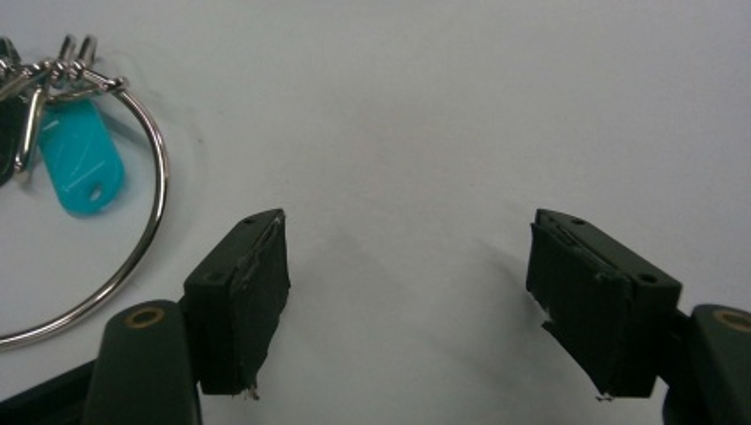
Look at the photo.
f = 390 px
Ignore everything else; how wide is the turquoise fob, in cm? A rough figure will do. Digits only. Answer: 2
